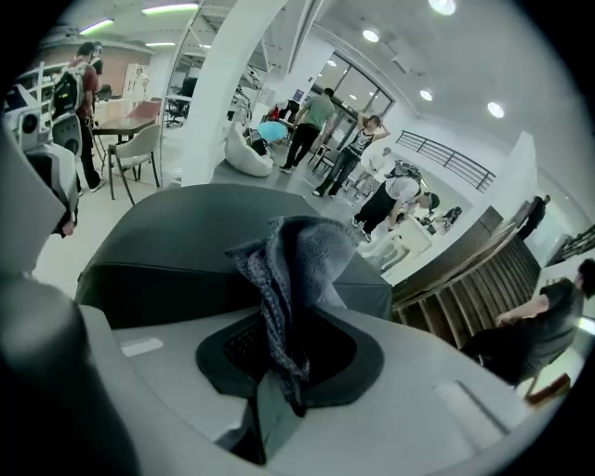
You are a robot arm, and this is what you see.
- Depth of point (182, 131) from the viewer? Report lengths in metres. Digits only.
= 1.13
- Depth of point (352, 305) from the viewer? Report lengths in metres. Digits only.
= 0.15
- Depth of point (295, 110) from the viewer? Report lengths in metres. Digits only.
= 4.39
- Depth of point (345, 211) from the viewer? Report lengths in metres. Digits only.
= 2.60
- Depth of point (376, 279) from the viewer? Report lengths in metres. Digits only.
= 0.20
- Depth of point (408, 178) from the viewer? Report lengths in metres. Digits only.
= 1.58
